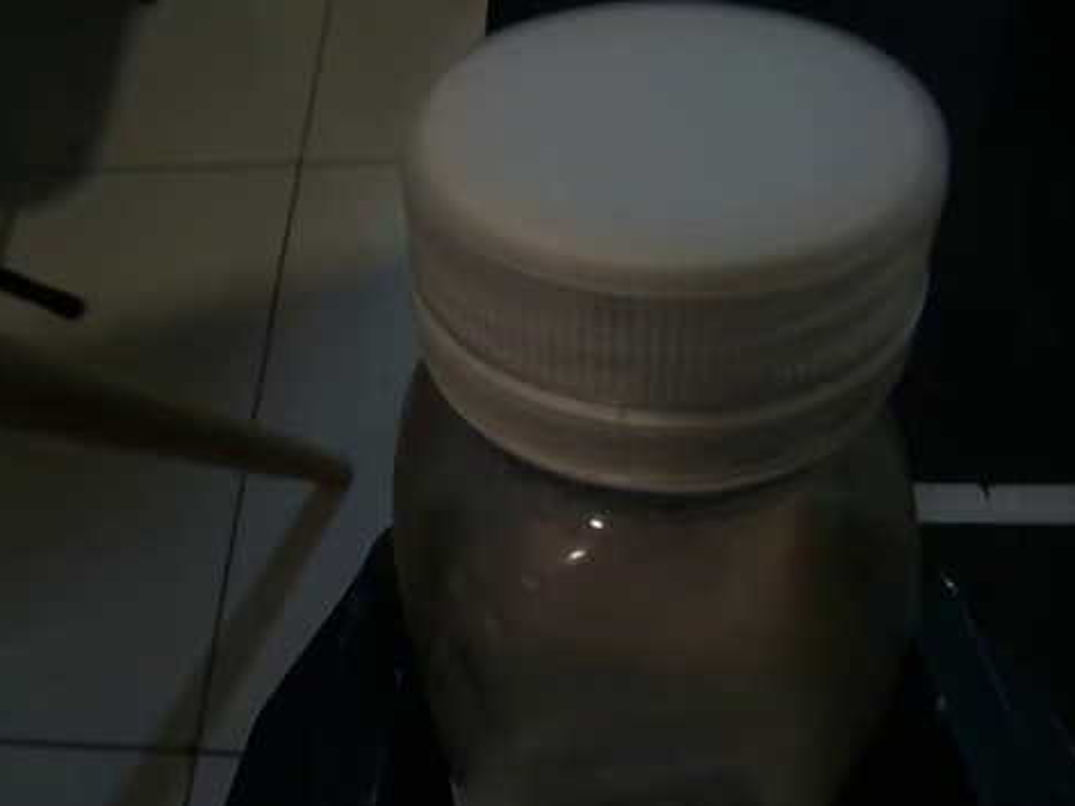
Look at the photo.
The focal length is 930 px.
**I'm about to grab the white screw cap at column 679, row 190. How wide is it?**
Looks like 3.4 cm.

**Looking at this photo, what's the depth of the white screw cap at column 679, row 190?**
Roughly 5.5 cm from the viewpoint.

